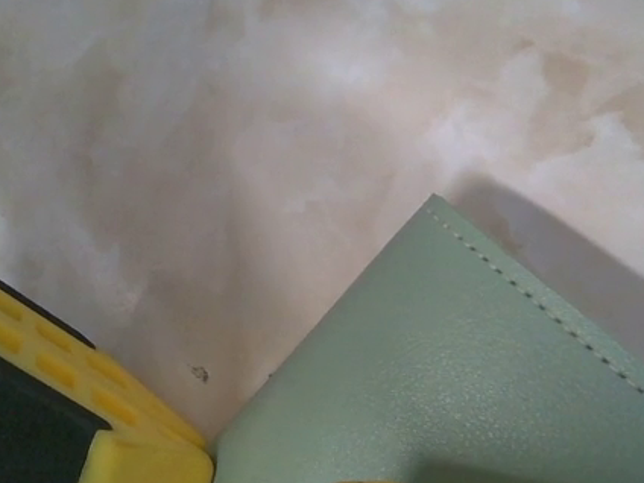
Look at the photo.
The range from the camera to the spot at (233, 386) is 13.6 centimetres.
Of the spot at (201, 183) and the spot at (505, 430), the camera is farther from the spot at (201, 183).
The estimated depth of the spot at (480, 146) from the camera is 12.2 centimetres.
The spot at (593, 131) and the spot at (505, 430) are 6.0 centimetres apart.
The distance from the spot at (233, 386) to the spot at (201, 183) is 5.2 centimetres.
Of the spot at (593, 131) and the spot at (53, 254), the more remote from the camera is the spot at (53, 254).
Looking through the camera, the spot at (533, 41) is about 12.2 centimetres away.
